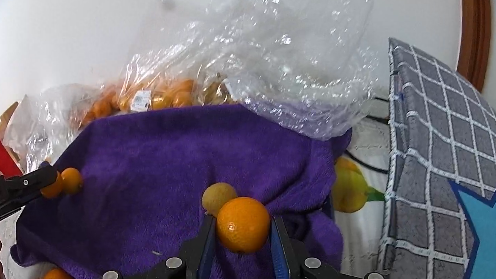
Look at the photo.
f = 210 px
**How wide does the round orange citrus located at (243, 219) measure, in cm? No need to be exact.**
Probably around 3 centimeters.

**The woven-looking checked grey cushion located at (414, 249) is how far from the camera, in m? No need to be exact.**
I'd say 0.10 meters.

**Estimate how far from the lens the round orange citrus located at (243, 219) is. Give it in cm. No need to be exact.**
Roughly 11 centimeters.

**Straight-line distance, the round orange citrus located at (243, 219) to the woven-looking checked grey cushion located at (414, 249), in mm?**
Straight line: 117 millimeters.

